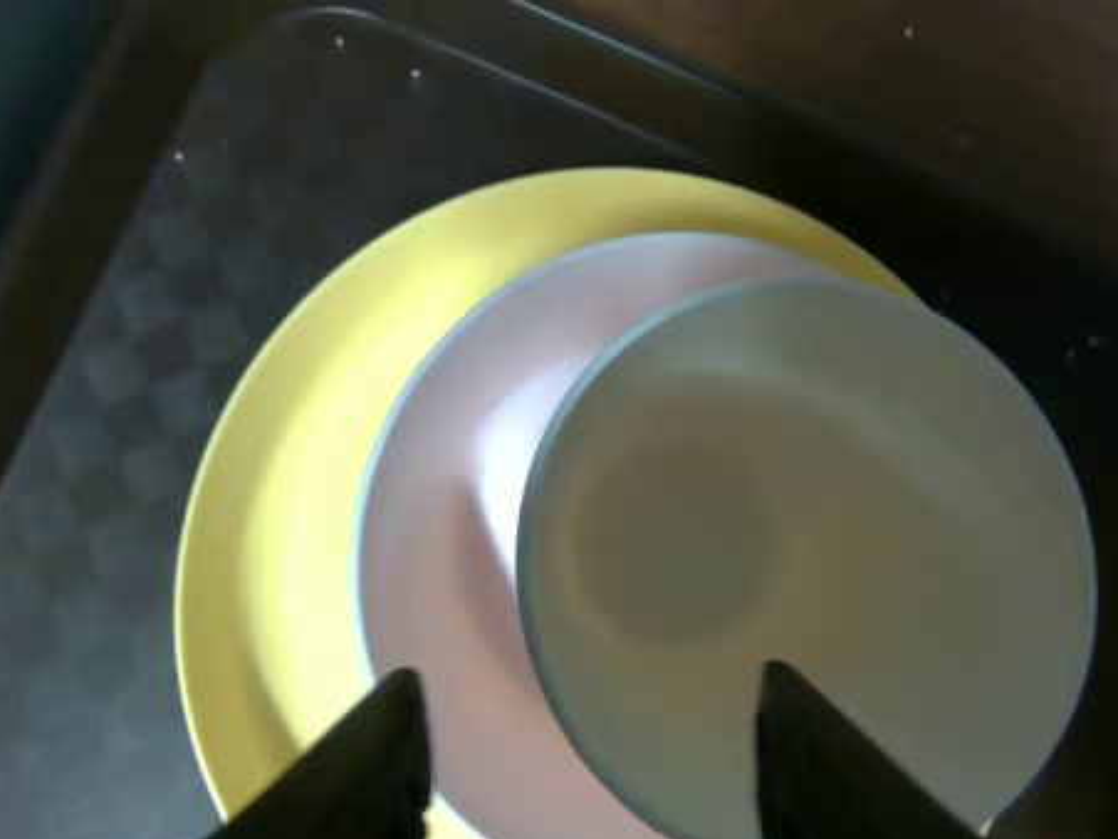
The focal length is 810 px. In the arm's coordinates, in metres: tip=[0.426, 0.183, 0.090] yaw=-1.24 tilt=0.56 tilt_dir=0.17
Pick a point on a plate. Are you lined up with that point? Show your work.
Plate: pixel (273, 669)
Going straight down, the gripper lands at: (538, 641)
Gap right in the picture ≈ -0.059 m
Gap up in the picture ≈ -0.005 m
Picture right, in the arm's axes = (cos(yaw), sin(yaw)) = (cos(-1.24), sin(-1.24)) = (0.325, -0.946)
Picture up, in the arm's axes = (-sin(yaw), cos(yaw)) = (0.946, 0.325)
Move = gap right * picture right + gap up * picture up = -0.059 * (0.325, -0.946) + (-0.005) * (0.946, 0.325) = (-0.024, 0.054) m
New position = tip + move = (0.426, 0.183) + (-0.024, 0.054) = (0.402, 0.237) m
Length of the move = sqrt((-0.024)^2 + 0.054^2) = 0.059 m
Lined up (within 0.02 m)? 0.059 >= 0.02, so no
